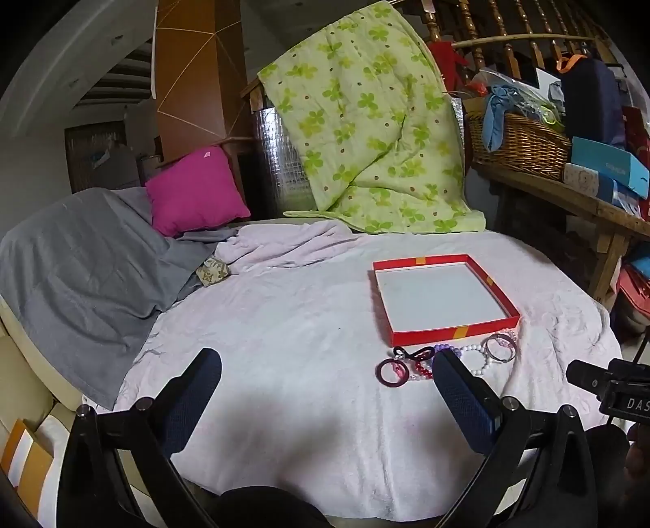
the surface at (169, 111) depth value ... 0.818 m.
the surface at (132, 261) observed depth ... 0.615 m.
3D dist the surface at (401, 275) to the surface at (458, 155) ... 0.798 m.
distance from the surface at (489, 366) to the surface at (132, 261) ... 0.943 m.
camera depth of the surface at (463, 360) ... 0.346 m.
